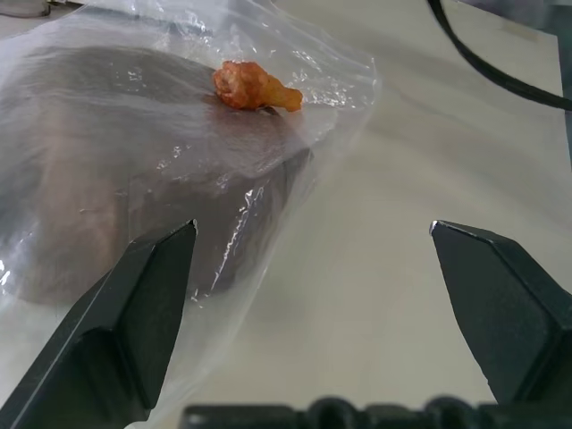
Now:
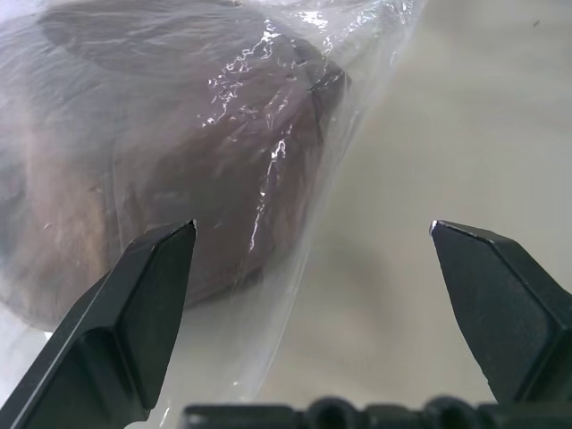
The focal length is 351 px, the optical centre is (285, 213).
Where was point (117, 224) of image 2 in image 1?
[129, 222]
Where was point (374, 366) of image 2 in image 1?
[293, 373]
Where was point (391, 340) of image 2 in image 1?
[310, 353]
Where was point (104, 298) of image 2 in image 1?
on the gripper
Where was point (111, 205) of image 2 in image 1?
[127, 207]
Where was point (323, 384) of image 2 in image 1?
[251, 383]
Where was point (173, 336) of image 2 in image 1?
on the gripper
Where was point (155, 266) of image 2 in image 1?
on the gripper
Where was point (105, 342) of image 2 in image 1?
on the gripper
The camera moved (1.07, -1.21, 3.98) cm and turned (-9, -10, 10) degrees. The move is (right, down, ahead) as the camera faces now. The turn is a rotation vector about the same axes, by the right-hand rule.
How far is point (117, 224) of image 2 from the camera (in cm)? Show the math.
Same point in image 1: (129, 222)
Lens distortion: small
Corrected for the turn = (129, 222) rotated by (9, 10, -10) degrees = (196, 188)
Disparity in x = 196 - 117 = 79 px
Pixels from centre = 196 - 285 = -89 px
Depth = (focal length * move right - pixels from centre * move ahead) / disparity = (351 * 1.07 - (-89) * 3.98) / 79 = (375.57 - (-354.22)) / 79 = 729.79 / 79 = 9.2 cm
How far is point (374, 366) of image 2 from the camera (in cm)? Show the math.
Same point in image 1: (293, 373)
Lens distortion: small
Corrected for the turn = (293, 373) rotated by (9, 10, -10) degrees = (375, 305)
Disparity in y = 305 - 366 = -61 px
Pixels from centre = 305 - 213 = 92 px
Depth = (focal length * move down - pixels from centre * move ahead) / disparity = (351 * (-1.21) - 92 * 3.98) / (-61) = (-424.71 - 366.16) / (-61) = -790.87 / (-61) = 13.0 cm
